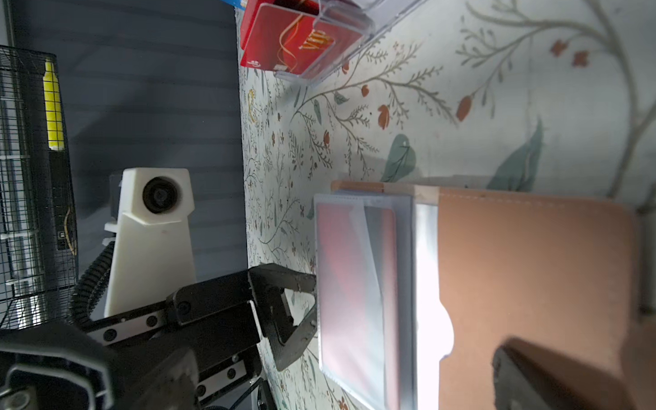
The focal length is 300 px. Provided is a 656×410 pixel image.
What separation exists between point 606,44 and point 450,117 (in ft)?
0.163

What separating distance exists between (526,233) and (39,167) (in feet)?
2.441

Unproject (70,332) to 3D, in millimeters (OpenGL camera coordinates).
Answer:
(-99, -46, -126)

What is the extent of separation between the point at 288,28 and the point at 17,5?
67.2 cm

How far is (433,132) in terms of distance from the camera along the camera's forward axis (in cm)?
12.0

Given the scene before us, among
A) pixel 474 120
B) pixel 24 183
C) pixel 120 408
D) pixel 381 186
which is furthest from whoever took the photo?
pixel 24 183

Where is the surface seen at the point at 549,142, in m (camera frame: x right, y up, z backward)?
(0.061, 0.016, -0.078)

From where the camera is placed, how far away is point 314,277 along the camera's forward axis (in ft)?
0.589

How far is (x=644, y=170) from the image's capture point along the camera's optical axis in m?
0.061

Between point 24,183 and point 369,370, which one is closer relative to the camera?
point 369,370

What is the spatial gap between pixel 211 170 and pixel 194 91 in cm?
15.7

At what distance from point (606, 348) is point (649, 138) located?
0.045 meters

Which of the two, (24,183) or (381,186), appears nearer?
(381,186)

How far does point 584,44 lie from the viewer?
69mm

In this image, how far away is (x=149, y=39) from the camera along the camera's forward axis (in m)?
0.610

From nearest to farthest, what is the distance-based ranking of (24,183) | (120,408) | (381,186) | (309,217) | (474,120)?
(120,408) < (474,120) < (381,186) < (309,217) < (24,183)

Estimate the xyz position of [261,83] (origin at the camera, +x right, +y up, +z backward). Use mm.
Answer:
(-92, 161, -429)

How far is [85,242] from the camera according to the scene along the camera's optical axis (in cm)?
61.4

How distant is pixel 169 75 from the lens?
0.630 m

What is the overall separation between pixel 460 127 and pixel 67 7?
0.749m

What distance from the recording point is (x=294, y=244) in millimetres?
330

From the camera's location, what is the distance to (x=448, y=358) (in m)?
0.114

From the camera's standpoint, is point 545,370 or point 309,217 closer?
point 545,370
